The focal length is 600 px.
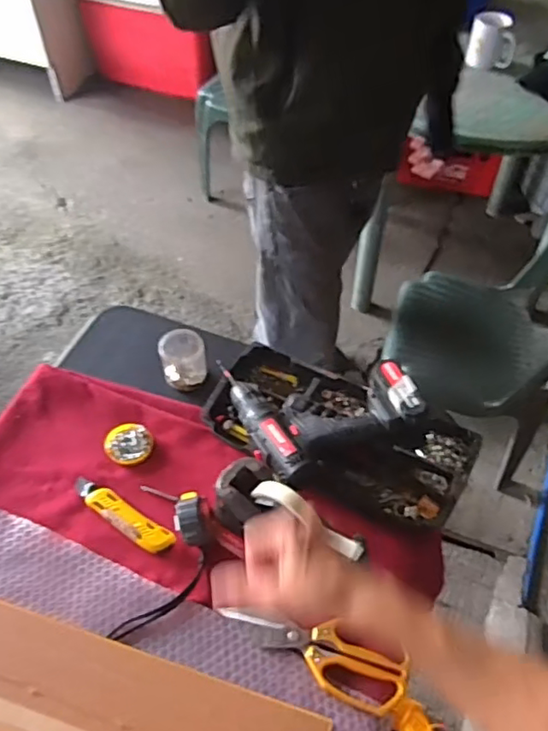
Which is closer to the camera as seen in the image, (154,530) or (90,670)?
(90,670)

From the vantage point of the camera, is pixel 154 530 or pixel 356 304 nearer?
pixel 154 530

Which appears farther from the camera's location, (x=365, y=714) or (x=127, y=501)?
(x=127, y=501)

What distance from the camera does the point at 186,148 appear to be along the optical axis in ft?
9.139

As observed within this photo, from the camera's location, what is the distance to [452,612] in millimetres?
1391

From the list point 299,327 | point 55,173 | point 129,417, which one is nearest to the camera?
point 129,417

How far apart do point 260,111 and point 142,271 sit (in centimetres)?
137.0

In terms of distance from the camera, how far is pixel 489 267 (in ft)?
7.239

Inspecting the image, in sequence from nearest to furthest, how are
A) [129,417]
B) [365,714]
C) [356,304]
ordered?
1. [365,714]
2. [129,417]
3. [356,304]

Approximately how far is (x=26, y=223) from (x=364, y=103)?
1.823m

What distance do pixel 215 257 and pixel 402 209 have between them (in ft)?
2.659

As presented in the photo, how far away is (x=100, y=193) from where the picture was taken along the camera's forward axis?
256.8 cm

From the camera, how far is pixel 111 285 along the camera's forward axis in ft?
7.239

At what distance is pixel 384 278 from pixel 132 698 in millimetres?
1728

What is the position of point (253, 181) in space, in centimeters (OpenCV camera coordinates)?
(-3.4, -31.8, 110.6)

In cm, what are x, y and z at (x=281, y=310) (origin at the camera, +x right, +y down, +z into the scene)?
(1.7, -10.4, 122.5)

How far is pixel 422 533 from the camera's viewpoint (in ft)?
2.416

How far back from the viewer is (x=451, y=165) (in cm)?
247.3

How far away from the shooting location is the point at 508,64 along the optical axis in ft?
5.369

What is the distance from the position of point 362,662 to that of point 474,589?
974mm

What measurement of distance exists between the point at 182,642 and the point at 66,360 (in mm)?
474

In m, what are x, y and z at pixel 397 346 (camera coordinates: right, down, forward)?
(0.298, -0.039, 1.441)

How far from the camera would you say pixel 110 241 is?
238.3cm
